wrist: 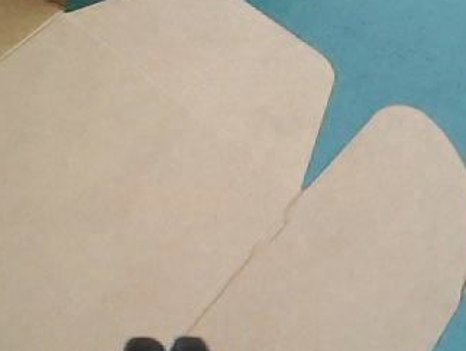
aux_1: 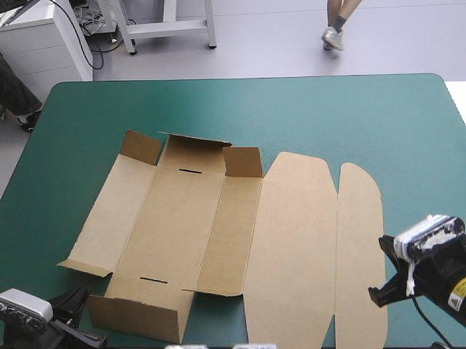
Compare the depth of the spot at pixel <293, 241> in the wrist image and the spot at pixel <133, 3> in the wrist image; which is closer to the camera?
The spot at pixel <293, 241> in the wrist image is closer to the camera.
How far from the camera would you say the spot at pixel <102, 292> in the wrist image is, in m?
I'd estimate 0.353 m.
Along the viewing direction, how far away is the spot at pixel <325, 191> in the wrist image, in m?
0.414 m from the camera.
